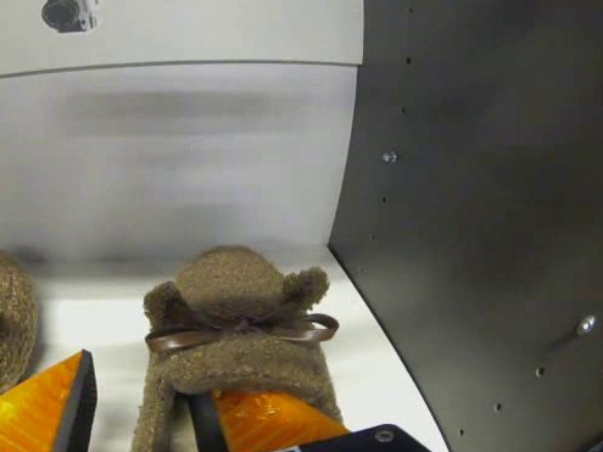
How far is the shoe cabinet near (113, 321) from where the picture was taken? Roughly is fine.
=> 21 centimeters
What distance is the spot at pixel (221, 390) from the camera at? Roughly is fine.
=> 11 centimeters
I want to know how far the shoe cabinet near (113, 321) is from the spot at pixel (199, 71). Roughly is fine.
=> 17 centimeters
How far away from the viewer does the spot at pixel (61, 196) sit? Roughly is fine.
=> 21 centimeters
Quick check: how far is the spot at pixel (425, 106) from the spot at pixel (61, 196)? Roughly is fine.
=> 22 centimeters
